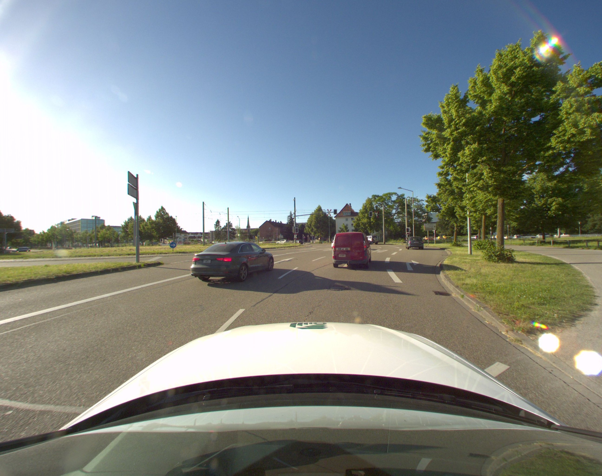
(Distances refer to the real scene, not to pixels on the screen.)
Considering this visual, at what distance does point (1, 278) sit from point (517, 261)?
67.8 ft

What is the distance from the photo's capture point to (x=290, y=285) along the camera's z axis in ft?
24.0

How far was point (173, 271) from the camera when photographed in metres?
10.3

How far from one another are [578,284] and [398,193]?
6005cm

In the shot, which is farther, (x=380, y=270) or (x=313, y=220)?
(x=313, y=220)

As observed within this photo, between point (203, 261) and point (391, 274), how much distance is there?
23.1 feet

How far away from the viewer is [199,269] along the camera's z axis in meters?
6.91

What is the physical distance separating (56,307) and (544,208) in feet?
122

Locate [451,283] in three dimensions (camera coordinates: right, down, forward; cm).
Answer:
(442, 139, 679)

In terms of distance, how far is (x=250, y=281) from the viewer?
8.07 meters

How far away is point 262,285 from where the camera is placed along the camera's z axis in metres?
7.20

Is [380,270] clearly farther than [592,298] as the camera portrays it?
Yes

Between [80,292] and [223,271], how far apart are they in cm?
402

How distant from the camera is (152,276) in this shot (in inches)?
363

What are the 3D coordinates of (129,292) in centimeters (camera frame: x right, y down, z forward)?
(-516, 160, 661)

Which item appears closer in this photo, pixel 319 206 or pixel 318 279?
pixel 318 279

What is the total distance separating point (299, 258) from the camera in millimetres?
15913

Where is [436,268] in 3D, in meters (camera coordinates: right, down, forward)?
(6.33, 1.49, 10.86)

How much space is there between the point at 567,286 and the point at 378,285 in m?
4.81

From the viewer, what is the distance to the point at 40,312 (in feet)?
15.5

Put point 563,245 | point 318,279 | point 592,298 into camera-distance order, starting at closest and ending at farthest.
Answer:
point 592,298 < point 318,279 < point 563,245

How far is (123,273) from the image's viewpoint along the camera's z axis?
9983 mm

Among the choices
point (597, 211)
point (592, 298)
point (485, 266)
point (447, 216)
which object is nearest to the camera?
point (592, 298)
